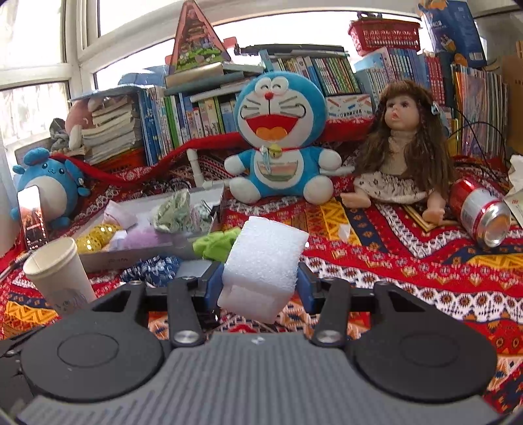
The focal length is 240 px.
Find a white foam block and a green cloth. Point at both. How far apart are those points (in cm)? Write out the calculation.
White foam block: at (258, 278), depth: about 13.0 cm
Green cloth: at (215, 247), depth: about 24.9 cm
Offset across the image: about 4.5 cm
Depth offset = 24.9 - 13.0 = 11.9 cm
Distance = sqrt(offset across the image^2 + depth offset^2) = sqrt(4.5^2 + 11.9^2) = 12.7 cm
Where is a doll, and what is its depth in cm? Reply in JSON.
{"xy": [404, 162], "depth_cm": 35.2}
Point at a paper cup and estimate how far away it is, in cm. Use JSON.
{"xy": [55, 269], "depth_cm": 17.1}
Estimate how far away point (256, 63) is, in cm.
55.0
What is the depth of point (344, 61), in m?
0.53
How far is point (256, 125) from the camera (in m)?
0.41
